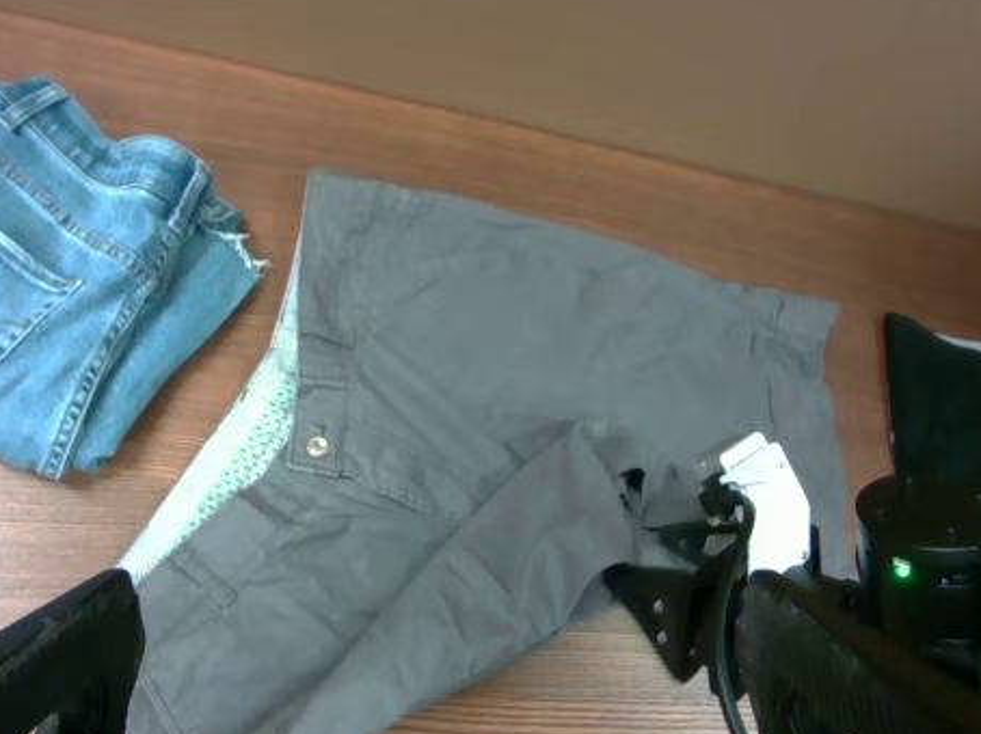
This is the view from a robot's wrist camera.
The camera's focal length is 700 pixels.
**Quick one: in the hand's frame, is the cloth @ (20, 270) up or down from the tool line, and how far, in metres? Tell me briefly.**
You'd move 0.070 m down.

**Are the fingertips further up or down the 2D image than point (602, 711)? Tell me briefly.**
In the 2D image, the fingertips appear further up.

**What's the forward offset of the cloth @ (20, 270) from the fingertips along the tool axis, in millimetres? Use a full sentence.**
Along the tool axis, the cloth @ (20, 270) sits beyond the tool tip by 342 mm.

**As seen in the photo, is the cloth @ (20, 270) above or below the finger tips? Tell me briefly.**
The cloth @ (20, 270) appears above the finger tips in the photo.

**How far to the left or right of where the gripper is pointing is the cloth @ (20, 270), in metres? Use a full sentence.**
In the left-right direction, the cloth @ (20, 270) is displaced from the claw by 0.266 m to the left.

